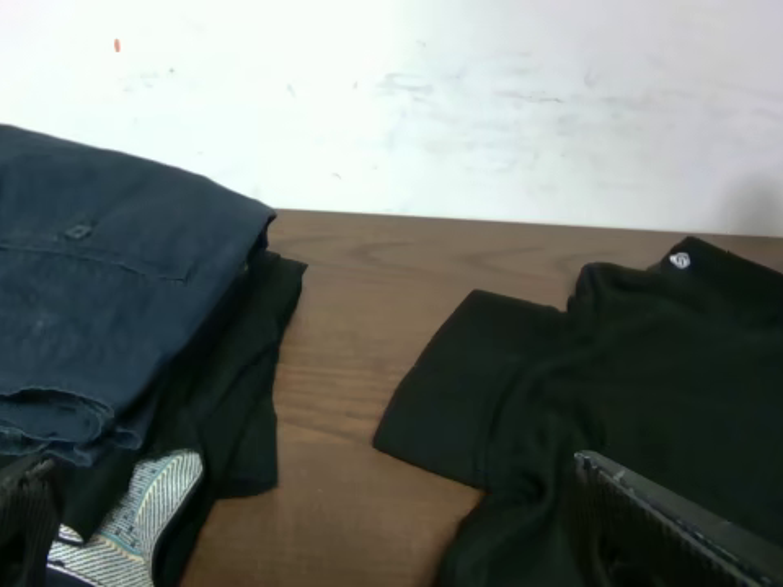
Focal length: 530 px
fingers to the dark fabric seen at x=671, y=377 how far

approximately 383 millimetres

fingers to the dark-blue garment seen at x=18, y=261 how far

approximately 238 millimetres

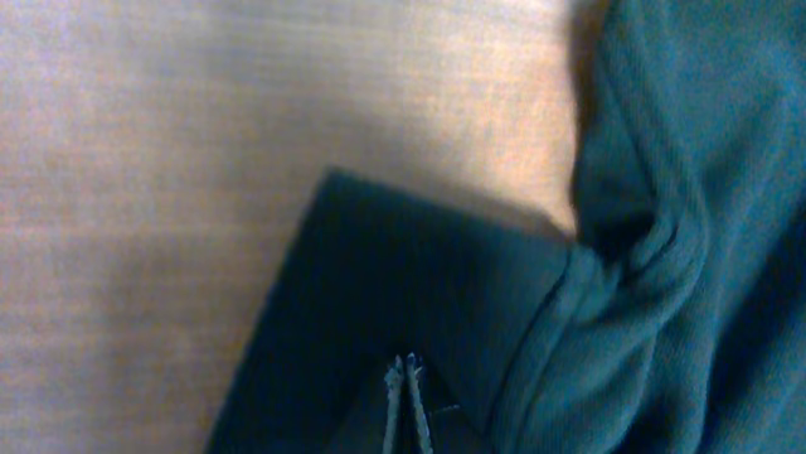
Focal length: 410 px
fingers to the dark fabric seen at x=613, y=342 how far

approximately 69 millimetres

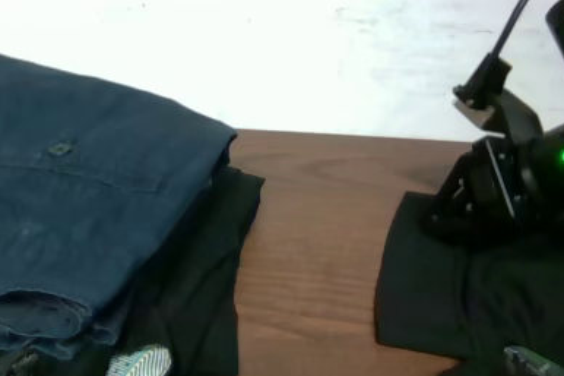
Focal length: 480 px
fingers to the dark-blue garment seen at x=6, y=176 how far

approximately 238 millimetres

